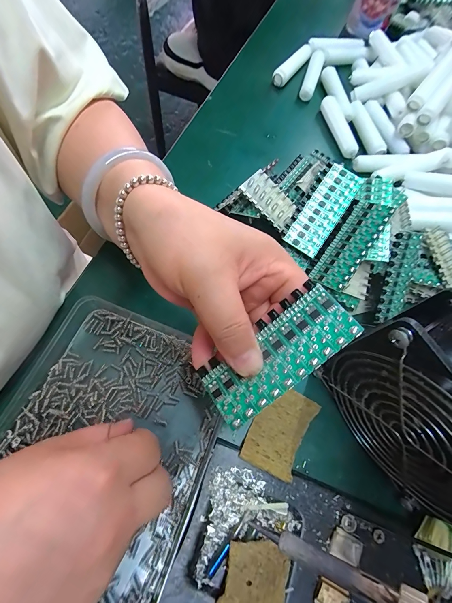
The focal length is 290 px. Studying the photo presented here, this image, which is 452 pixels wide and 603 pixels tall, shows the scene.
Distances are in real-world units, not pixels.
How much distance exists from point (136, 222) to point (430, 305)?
6.50 inches

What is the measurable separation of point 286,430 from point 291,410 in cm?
1.5

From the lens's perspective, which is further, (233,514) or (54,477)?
(233,514)

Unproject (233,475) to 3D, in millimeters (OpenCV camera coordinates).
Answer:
(5, 118, 197)

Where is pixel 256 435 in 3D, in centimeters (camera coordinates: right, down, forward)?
(2.3, 9.8, 21.3)

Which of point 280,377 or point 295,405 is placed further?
point 295,405

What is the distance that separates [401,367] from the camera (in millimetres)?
144

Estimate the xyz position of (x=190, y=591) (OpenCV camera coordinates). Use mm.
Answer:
(-21, 172, 172)

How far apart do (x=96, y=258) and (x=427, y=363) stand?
253 millimetres

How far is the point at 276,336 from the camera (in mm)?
147

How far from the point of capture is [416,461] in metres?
0.169

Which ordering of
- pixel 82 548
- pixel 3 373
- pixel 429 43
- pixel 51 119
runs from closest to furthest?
pixel 82 548 → pixel 3 373 → pixel 51 119 → pixel 429 43

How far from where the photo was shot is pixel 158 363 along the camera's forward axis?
229 mm

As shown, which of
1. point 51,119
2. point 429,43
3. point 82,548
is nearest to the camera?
point 82,548

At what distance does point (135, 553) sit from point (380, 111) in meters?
0.477

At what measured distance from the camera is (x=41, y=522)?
0.119 metres

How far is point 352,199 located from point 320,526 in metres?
0.240

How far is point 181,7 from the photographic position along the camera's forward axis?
1.446m

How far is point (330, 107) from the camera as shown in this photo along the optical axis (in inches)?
13.91

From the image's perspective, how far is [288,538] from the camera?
4.69 inches

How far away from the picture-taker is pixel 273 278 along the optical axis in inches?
5.87

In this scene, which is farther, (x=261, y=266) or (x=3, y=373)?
(x=3, y=373)

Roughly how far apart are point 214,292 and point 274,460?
0.452ft
